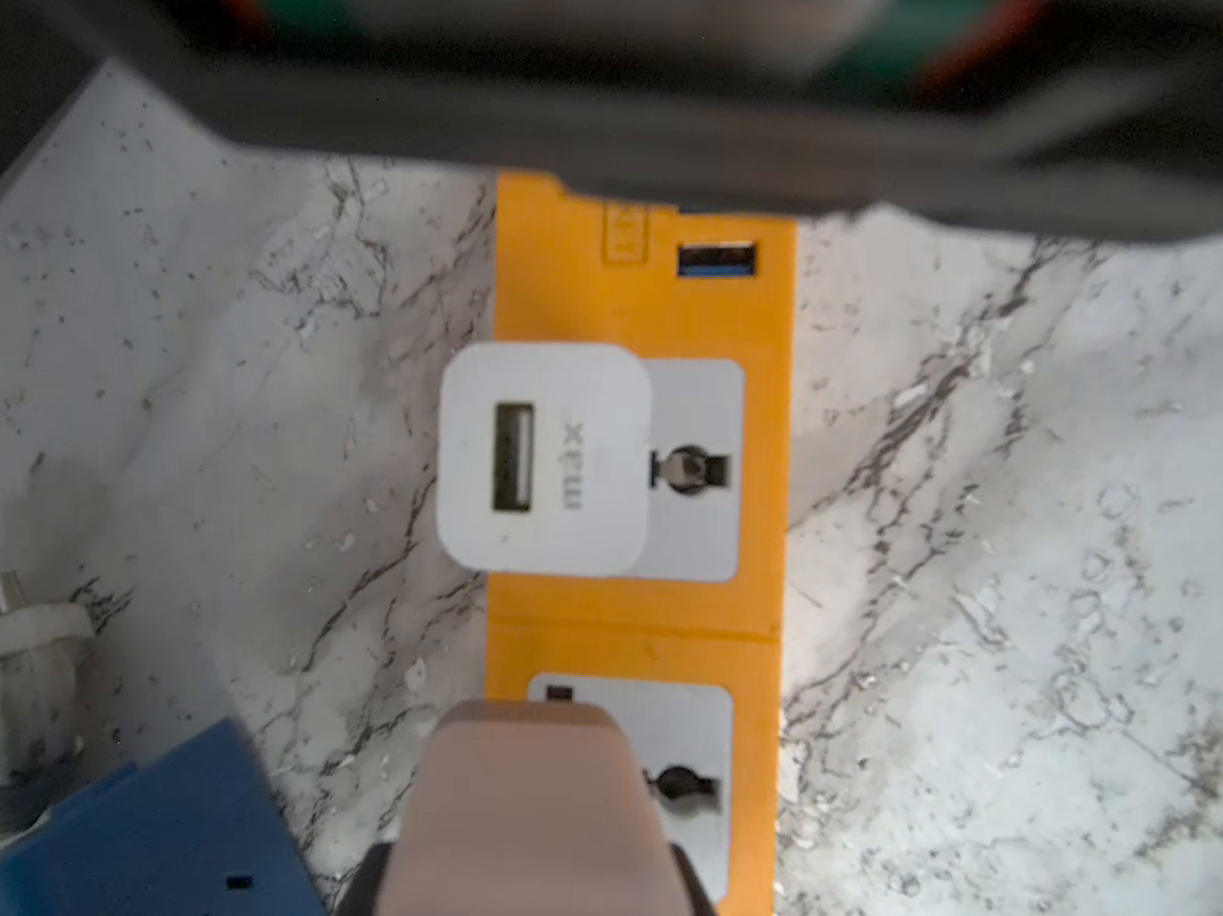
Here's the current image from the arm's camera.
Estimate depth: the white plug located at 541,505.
8.3cm
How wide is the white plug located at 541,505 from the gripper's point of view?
2.4cm
